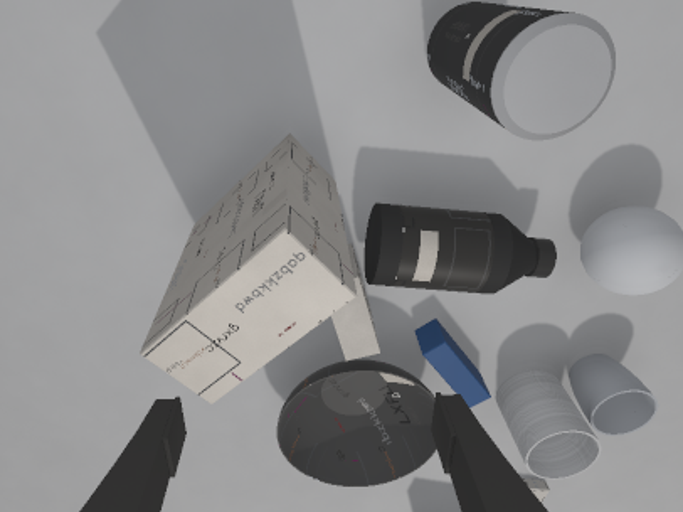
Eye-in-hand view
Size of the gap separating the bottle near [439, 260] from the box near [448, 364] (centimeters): 5.3 centimeters
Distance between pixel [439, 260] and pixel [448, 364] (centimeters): 12.5 centimeters
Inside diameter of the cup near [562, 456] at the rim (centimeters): 5.9 centimeters
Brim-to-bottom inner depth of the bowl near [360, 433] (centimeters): 5.2 centimeters
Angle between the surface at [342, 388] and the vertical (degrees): 90 degrees
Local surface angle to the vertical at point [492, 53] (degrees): 0 degrees
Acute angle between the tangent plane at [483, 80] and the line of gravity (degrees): 0 degrees
